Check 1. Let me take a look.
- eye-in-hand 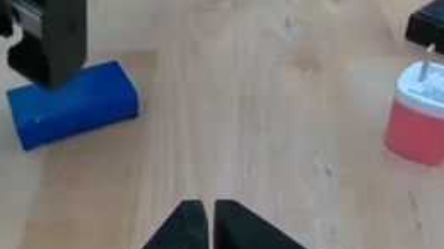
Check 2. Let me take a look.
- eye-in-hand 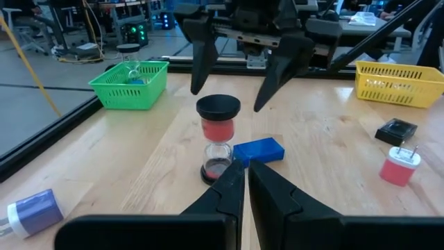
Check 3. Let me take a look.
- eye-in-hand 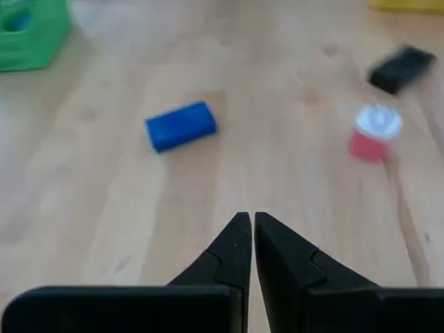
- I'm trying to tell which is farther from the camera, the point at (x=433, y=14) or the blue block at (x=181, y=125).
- The point at (x=433, y=14).
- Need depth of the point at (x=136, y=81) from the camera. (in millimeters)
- About 353 millimetres.
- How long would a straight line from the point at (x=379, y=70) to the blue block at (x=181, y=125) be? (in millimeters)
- About 202 millimetres.
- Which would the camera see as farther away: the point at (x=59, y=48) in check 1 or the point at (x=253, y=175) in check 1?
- The point at (x=253, y=175) in check 1.
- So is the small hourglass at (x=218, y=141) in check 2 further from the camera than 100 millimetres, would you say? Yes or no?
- Yes.
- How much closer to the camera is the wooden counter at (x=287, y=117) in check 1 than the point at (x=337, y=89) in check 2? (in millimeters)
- 236 millimetres.
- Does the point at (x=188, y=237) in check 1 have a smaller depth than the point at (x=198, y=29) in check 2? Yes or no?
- Yes.
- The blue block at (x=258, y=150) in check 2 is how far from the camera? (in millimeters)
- About 300 millimetres.
